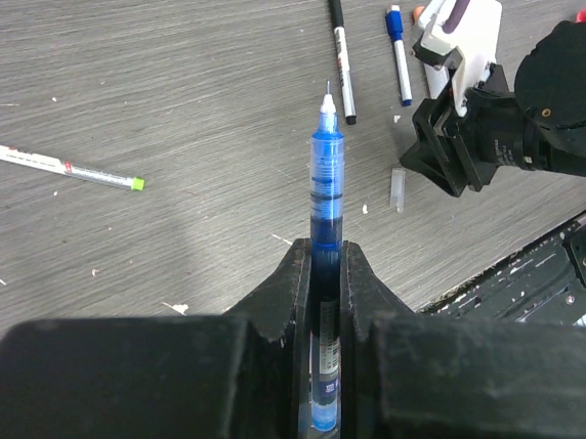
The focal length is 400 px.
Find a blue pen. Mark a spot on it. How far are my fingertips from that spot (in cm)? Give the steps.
Where the fingertips would meet: pixel (322, 249), depth ≈ 14.9 cm
Blue pen: pixel (394, 25), depth ≈ 43.0 cm
Forward = object depth - fingertip depth = 43.0 - 14.9 = 28.1 cm
Right of the fingertips ≈ 7.4 cm
Down from the fingertips ≈ -20.9 cm
Distance = √(forward² + right² + down²) = √(28.1² + 7.4² + (-20.9)²) = 35.8 cm
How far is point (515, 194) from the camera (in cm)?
48.1
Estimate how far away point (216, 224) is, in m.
0.340
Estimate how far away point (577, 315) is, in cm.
49.0
